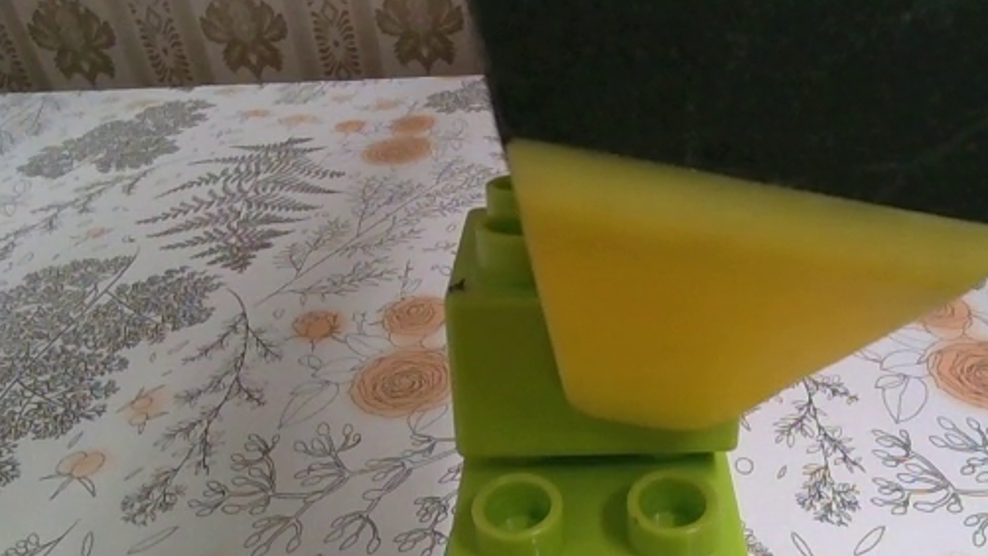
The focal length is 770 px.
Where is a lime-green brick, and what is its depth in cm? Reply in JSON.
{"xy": [561, 539], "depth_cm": 7.9}
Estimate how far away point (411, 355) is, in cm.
28.5
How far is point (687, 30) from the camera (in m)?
0.043
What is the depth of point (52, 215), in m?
0.395
